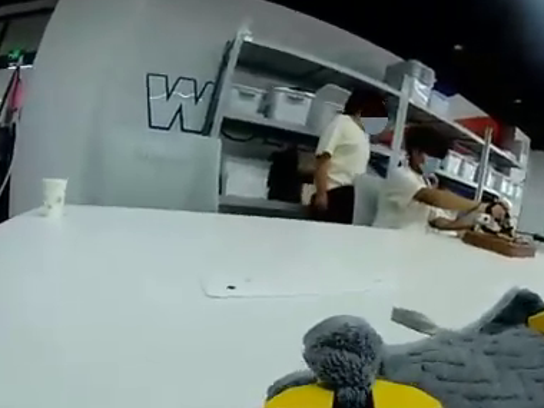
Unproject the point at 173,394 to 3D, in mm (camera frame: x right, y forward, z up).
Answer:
(-67, 153, -110)

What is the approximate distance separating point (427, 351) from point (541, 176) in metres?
5.59

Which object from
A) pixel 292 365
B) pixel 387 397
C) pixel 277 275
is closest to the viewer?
pixel 387 397

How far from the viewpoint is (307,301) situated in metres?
0.33

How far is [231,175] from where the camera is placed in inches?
85.93

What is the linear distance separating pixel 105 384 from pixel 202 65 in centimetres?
265.4

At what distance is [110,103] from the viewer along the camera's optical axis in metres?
2.13

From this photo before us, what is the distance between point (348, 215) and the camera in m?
1.82

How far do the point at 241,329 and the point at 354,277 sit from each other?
0.25 meters

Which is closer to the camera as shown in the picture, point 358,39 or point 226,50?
point 226,50

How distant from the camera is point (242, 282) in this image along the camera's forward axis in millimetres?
366

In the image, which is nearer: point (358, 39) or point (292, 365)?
point (292, 365)

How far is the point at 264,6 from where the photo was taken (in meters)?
2.48

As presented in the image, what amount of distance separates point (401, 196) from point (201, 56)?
202.2 cm

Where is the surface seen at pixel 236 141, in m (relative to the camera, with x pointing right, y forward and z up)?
(-0.320, 2.612, 0.548)

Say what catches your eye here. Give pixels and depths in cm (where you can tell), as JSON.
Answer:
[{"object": "thin pale sheet", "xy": [291, 285], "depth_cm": 37.5}, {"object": "white table", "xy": [72, 321]}, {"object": "white cup", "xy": [53, 196]}, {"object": "grey knitted towel", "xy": [514, 398], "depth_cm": 9.2}]

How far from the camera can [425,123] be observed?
2.92m

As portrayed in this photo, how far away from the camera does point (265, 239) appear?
633 mm
